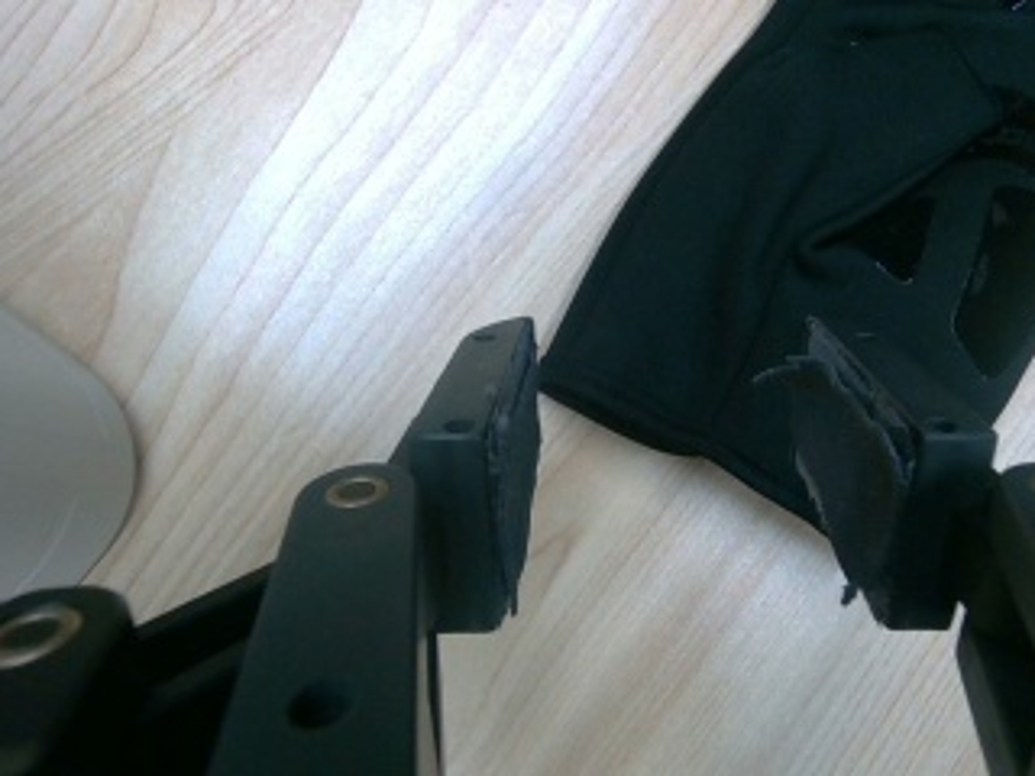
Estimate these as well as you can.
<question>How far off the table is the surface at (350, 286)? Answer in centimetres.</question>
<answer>Its height is 0.0 centimeters.</answer>
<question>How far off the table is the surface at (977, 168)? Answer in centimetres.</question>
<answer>It's 2.0 centimeters up.</answer>
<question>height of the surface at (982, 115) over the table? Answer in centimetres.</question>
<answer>It's 1.7 centimeters up.</answer>
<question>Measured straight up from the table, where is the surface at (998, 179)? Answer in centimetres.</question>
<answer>It's 2.1 centimeters up.</answer>
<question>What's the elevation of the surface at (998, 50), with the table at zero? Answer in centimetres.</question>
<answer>Its height is 1.6 centimeters.</answer>
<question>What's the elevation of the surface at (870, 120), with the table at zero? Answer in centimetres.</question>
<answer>It's 1.7 centimeters up.</answer>
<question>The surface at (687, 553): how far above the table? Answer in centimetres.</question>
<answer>It's 0.0 centimeters up.</answer>
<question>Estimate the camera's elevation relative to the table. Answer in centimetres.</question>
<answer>It's 16.4 centimeters up.</answer>
